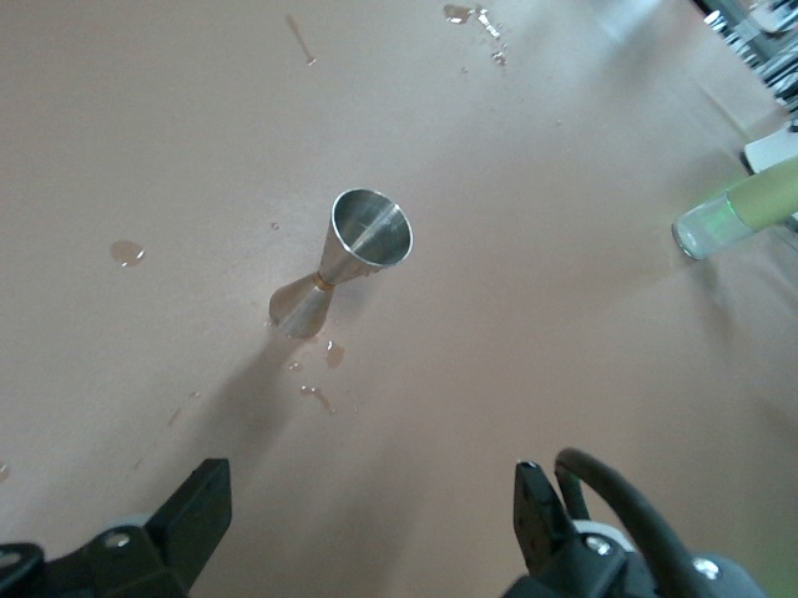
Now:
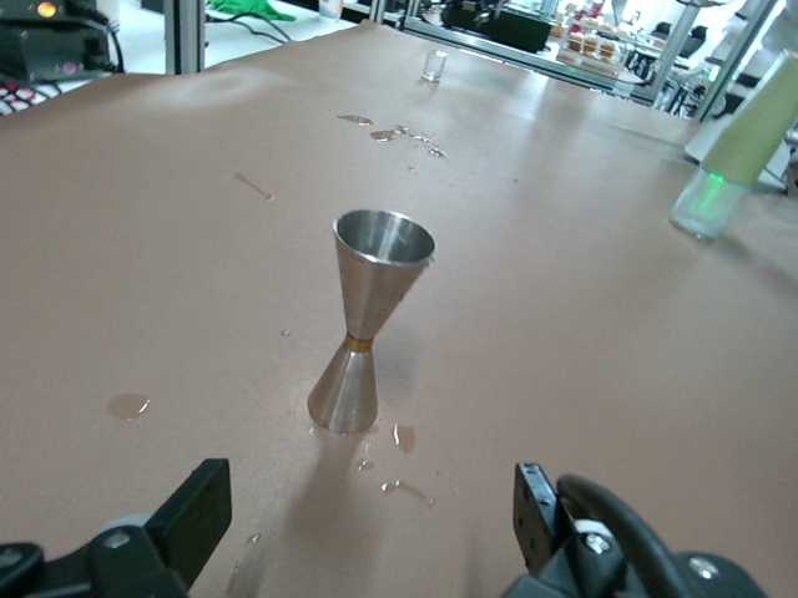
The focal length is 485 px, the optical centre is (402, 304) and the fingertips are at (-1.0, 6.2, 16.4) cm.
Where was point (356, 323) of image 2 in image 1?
[326, 272]
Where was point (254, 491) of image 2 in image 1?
[207, 358]
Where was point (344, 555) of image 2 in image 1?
[254, 428]
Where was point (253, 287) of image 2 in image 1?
[262, 165]
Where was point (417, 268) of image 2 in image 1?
[380, 267]
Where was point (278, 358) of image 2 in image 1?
[261, 248]
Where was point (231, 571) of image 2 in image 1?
[173, 413]
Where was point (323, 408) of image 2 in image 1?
[280, 310]
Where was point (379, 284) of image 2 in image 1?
[348, 264]
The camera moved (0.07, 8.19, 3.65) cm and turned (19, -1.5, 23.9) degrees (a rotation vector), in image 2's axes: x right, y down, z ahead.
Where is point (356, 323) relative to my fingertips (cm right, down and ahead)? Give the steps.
Match in image 1: (326, 272)
Lens distortion: small
Without the rotation = (326, 272) rotated by (-19, 1.5, -23.9) degrees = (363, 464)
Disparity in y = 464 − 323 = 141 px
Pixels from centre = 464 − 304 = 160 px
Depth = (focal length × move down − pixels from centre × move ahead) ÷ disparity = (485 × 8.19 − 160 × 3.65) ÷ 141 = (3972.15 − 584) ÷ 141 = 3388.15 ÷ 141 = 24.0 cm
Right of the camera = (x − centre x) × depth ÷ focal length = (356 − 402) × 24.0 ÷ 485 = -2.3 cm
Down from the camera = (y − centre y) × depth ÷ focal length = (323 − 304) × 24.0 ÷ 485 = 0.9 cm
Offset = (right, down, depth) − fingertips = (-2.3, 0.9, 24.0) − (-1.0, 6.2, 16.4) = (-1.3, -5.3, 7.6) cm
Between the fingers? no
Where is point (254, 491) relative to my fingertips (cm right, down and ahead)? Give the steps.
Match in image 1: (207, 358)
Lens distortion: small
Without the rotation = (207, 358) rotated by (-19, 1.5, -23.9) degrees = (276, 613)
Disparity in y = 613 − 491 = 122 px
Pixels from centre = 613 − 304 = 309 px
Depth = (focal length × move down − pixels from centre × move ahead) ÷ disparity = (485 × 8.19 − 309 × 3.65) ÷ 122 = (3972.15 − 1127.85) ÷ 122 = 2844.3 ÷ 122 = 23.3 cm
Right of the camera = (x − centre x) × depth ÷ focal length = (254 − 402) × 23.3 ÷ 485 = -7.1 cm
Down from the camera = (y − centre y) × depth ÷ focal length = (491 − 304) × 23.3 ÷ 485 = 9.0 cm
Offset = (right, down, depth) − fingertips = (-7.1, 9.0, 23.3) − (-1.0, 6.2, 16.4) = (-6.1, 2.8, 6.9) cm
Between the fingers? no
